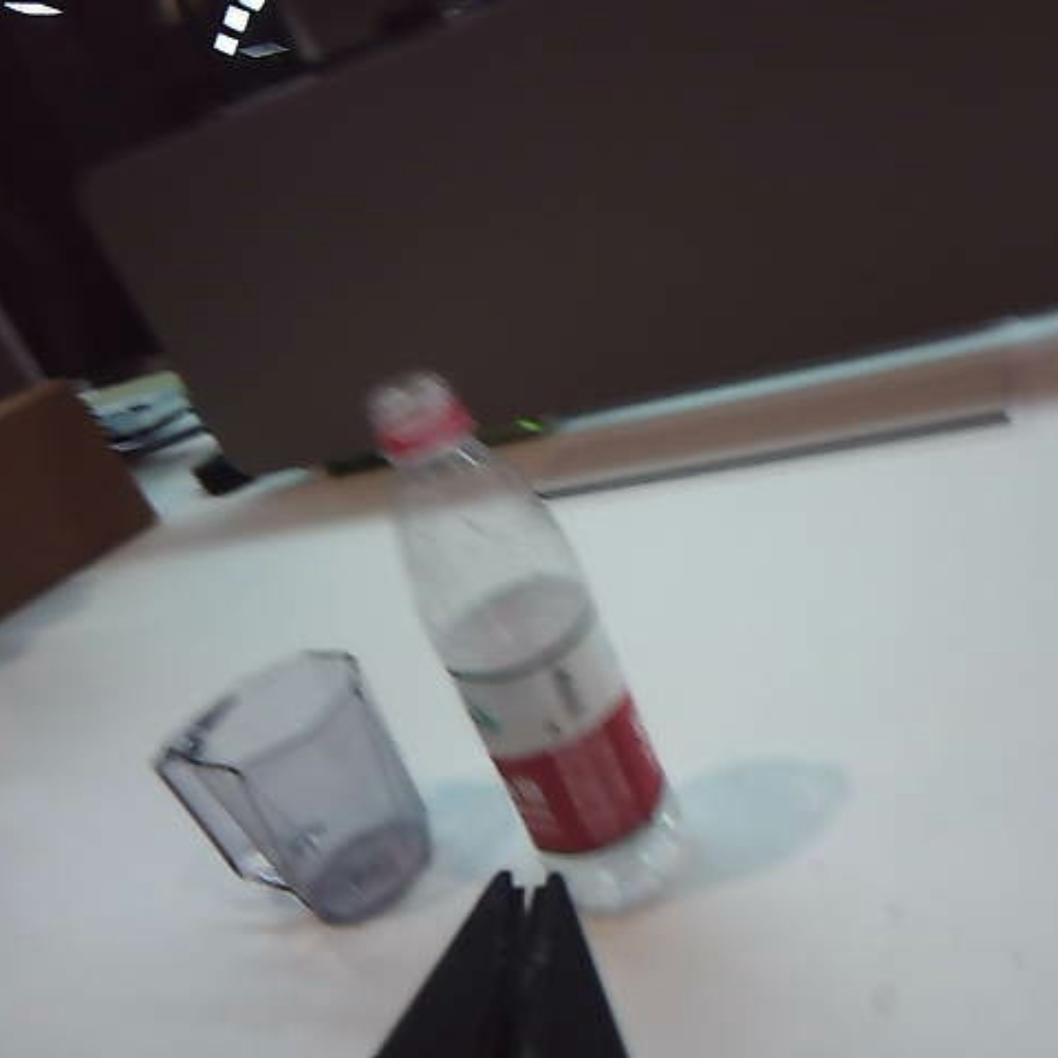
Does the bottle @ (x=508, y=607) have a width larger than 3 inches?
No.
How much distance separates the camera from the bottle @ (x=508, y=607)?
I'd estimate 36.0 centimeters.
